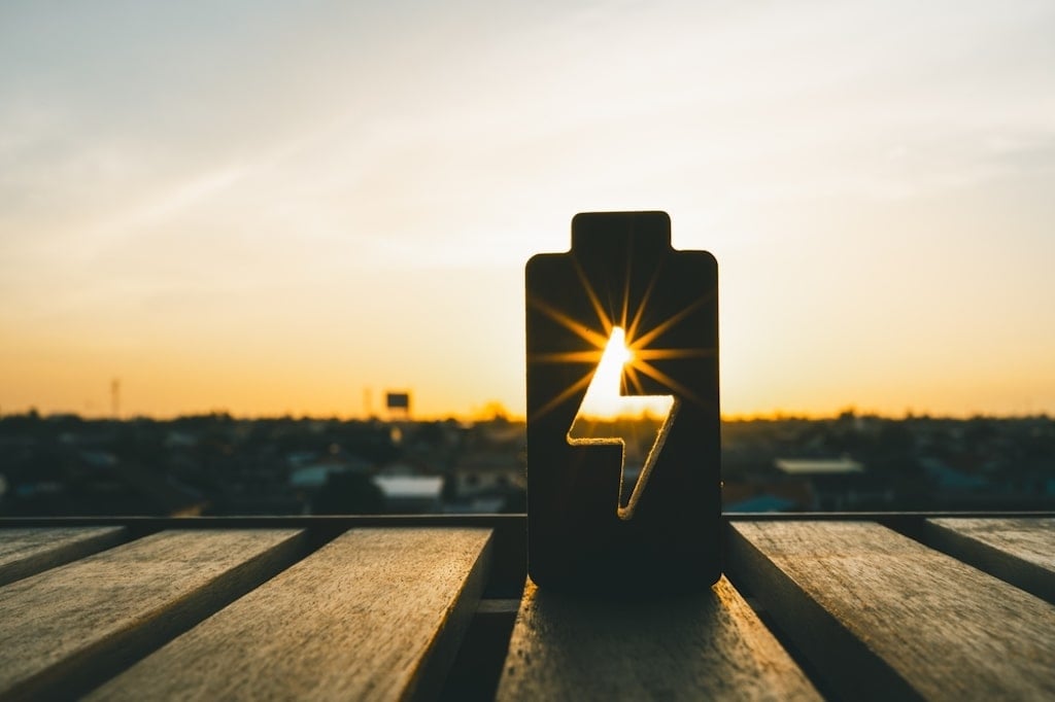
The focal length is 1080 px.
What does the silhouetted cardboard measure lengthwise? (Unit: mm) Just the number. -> 140
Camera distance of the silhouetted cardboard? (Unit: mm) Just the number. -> 392
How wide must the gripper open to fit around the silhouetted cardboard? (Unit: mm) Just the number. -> 69
